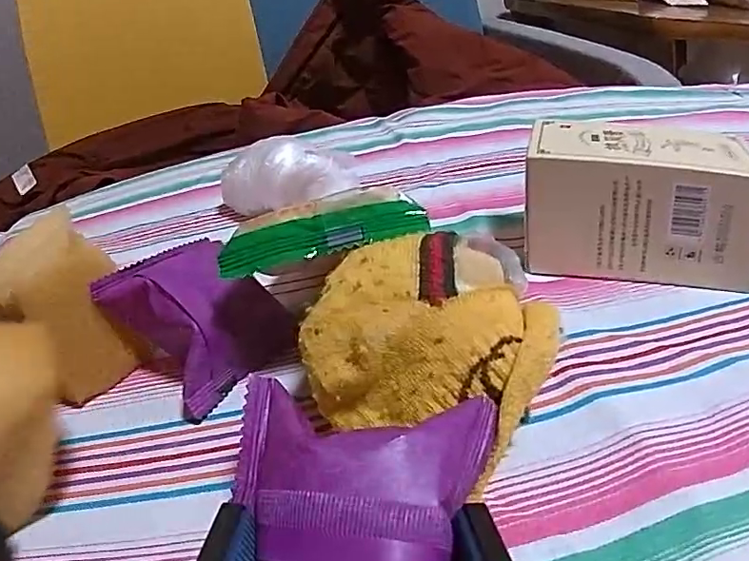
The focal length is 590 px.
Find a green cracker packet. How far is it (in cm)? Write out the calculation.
Location: (362, 216)
Endpoints: (219, 255), (415, 203)
Size in the image = sqrt((415 - 219)^2 + (255 - 203)^2) = 203 px
True size: about 5.7 cm
Depth = focal length * true size / size in the image = 590 * 5.7 / 203 = 16.6 cm
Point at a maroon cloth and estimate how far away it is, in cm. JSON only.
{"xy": [372, 48], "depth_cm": 69.2}
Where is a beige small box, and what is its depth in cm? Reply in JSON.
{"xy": [626, 199], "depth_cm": 18.8}
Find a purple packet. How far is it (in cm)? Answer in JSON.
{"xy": [356, 508], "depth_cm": 10.8}
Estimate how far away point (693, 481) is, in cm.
12.9
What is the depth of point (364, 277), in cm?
14.5
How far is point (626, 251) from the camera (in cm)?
19.9
